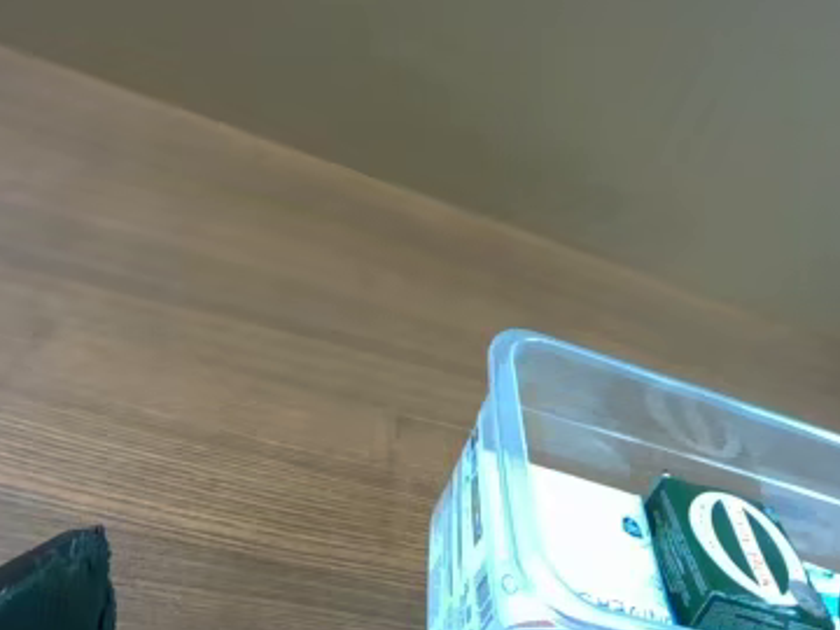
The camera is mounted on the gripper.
Tell me the sideways distance I'd have to cover to line up with the small dark green Zam-Buk box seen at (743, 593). In centimeters, please.
=> right 10.0 cm
how much further forward from the jaw tips to the small dark green Zam-Buk box
In centimeters, please.
=> roughly 14.1 cm
